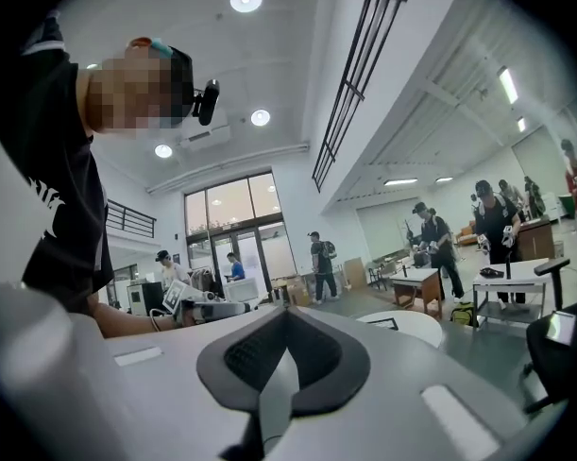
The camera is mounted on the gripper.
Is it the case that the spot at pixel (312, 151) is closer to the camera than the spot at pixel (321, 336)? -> No
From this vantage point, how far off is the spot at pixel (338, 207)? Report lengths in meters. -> 4.50 meters from the camera.
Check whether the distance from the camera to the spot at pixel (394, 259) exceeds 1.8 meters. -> Yes
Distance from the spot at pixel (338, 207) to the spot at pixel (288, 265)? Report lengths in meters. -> Around 2.49 meters, point to point.
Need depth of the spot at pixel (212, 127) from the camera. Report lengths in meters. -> The spot at pixel (212, 127) sits about 3.23 meters away.
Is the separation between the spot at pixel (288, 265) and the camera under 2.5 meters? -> No
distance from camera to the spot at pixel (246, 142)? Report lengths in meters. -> Depth: 4.54 meters.
